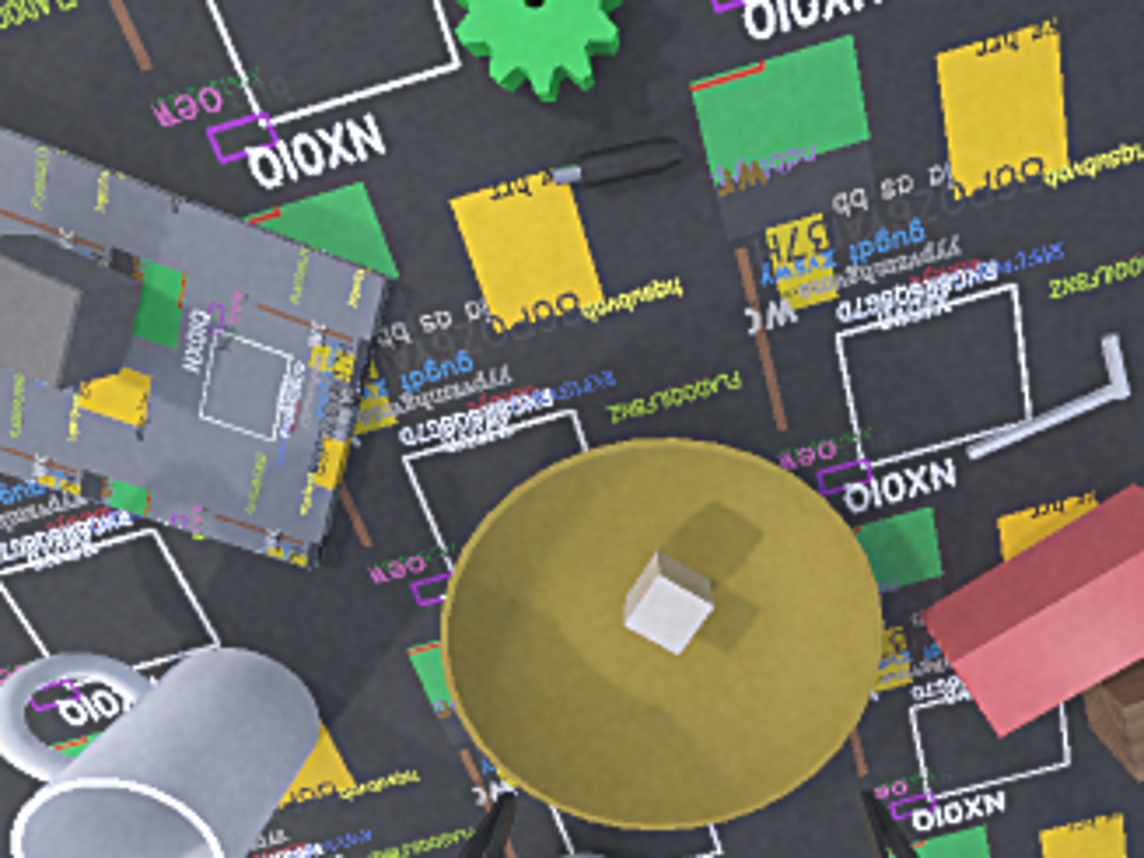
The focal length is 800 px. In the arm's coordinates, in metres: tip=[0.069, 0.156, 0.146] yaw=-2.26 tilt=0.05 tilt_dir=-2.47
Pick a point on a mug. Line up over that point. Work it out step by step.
Mug: pixel (173, 751)
Going straight down, the gripper lands at: (667, 519)
Error right in the picture ≈ -0.182 m
Error up in the picture ≈ -0.062 m
Picture right, in the arm's axes = (cos(yaw), sin(yaw)) = (cos(-2.26), sin(-2.26)) = (-0.636, -0.772)
Picture up, in the arm's axes = (-sin(yaw), cos(yaw)) = (0.772, -0.636)
Move = error right * picture right + error up * picture up = -0.182 * (-0.636, -0.772) + (-0.062) * (0.772, -0.636) = (0.068, 0.180) m
Goal = tip + move = (0.069, 0.156) + (0.068, 0.180) = (0.137, 0.336) m
Distance to move = sqrt(0.068^2 + 0.180^2) = 0.192 m
Lined up before the move (within 0.02 m)? 0.192 >= 0.02, so no
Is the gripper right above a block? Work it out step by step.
Block: pixel (669, 604)
Going straight down, the gripper lands at: (667, 519)
Error right in the picture ≈ 0.000 m
Error up in the picture ≈ -0.026 m
Picture right, in the arm's axes = (cos(yaw), sin(yaw)) = (cos(-2.26), sin(-2.26)) = (-0.636, -0.772)
Picture up, in the arm's axes = (-sin(yaw), cos(yaw)) = (0.772, -0.636)
Move = error right * picture right + error up * picture up = 0.000 * (-0.636, -0.772) + (-0.026) * (0.772, -0.636) = (-0.020, 0.017) m
Goal = tip + move = (0.069, 0.156) + (-0.020, 0.017) = (0.049, 0.173) m
Distance to move = sqrt((-0.020)^2 + 0.017^2) = 0.026 m
Lined up (within 0.02 m)? 0.026 >= 0.02, so no
